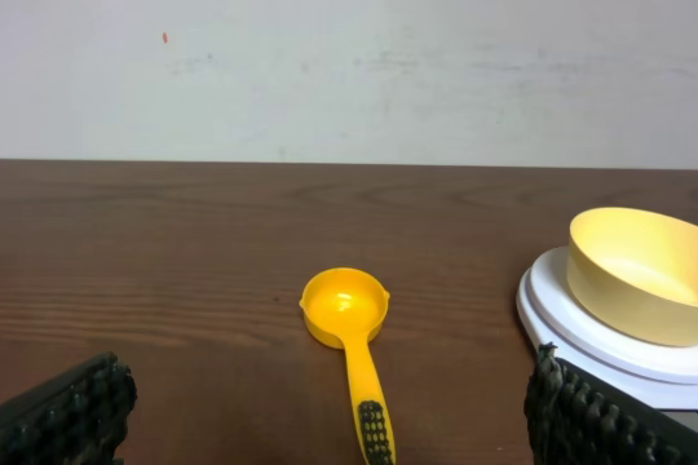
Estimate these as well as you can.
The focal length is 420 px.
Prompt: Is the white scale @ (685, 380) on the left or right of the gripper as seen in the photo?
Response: It's right for the white scale @ (685, 380).

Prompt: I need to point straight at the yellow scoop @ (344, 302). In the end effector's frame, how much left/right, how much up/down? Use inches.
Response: Shift 0.4 inches right and 5.3 inches down.

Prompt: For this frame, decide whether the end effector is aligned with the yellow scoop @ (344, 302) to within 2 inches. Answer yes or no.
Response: No

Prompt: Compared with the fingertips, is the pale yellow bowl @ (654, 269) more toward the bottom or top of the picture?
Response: The pale yellow bowl @ (654, 269) is closer to the top edge than the fingertips.

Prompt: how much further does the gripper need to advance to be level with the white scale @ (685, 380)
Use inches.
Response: 4.8 inches forward.

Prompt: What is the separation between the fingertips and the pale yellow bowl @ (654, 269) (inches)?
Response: I estimate 13.6 inches.

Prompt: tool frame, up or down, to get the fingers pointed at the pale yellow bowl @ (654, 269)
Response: Move down.

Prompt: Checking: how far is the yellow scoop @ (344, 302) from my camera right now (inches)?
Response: It's about 13.8 inches away.

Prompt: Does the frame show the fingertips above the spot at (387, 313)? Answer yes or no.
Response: No.

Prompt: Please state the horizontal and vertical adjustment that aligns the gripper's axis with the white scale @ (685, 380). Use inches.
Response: Shift 8.7 inches right and 4.9 inches down.

